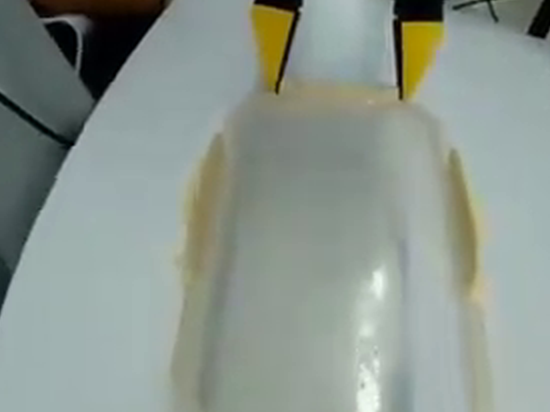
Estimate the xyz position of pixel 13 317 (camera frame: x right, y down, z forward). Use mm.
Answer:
(-161, 59, 216)

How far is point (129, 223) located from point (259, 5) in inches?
5.91

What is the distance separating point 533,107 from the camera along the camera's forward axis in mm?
360

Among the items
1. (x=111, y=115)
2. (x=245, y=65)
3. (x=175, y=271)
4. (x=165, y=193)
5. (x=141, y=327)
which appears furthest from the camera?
(x=245, y=65)

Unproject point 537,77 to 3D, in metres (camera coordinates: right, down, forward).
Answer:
(0.287, -0.160, 0.400)

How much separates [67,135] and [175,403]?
0.751ft

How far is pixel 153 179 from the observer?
277 millimetres

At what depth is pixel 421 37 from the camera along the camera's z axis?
0.595 ft

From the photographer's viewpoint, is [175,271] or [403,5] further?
[175,271]

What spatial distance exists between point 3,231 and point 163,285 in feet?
0.458

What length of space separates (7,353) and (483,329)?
281 millimetres

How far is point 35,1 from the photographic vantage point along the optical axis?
59.3 centimetres

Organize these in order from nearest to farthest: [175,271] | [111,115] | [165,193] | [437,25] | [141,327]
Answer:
[437,25] → [141,327] → [175,271] → [165,193] → [111,115]

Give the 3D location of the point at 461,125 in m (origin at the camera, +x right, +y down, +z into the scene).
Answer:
(0.152, -0.072, 0.326)

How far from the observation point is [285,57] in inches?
7.96

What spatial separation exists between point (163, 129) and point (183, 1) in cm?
23.1

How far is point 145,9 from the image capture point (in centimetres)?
61.7

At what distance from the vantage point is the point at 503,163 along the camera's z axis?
0.303m

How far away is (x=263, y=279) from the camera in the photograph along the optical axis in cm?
20.5

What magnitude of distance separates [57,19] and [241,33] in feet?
1.466

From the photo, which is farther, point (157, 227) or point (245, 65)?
point (245, 65)

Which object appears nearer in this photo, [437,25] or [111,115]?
[437,25]

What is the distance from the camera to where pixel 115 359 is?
7.99 inches
